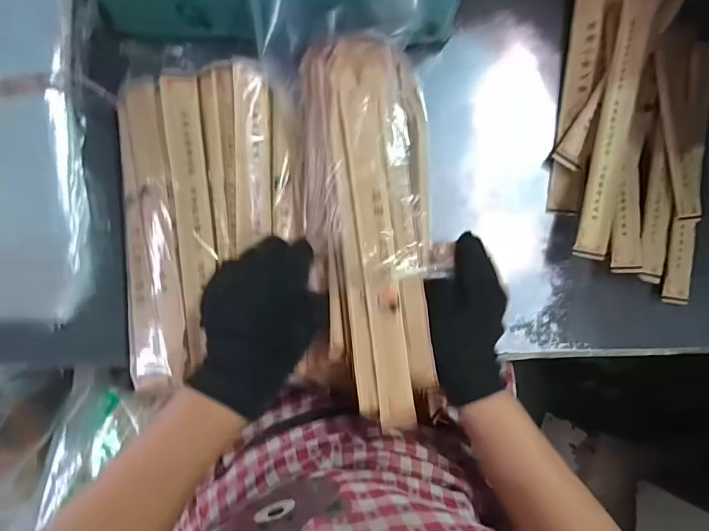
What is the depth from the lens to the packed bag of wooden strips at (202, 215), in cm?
36.2
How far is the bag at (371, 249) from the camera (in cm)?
33.8
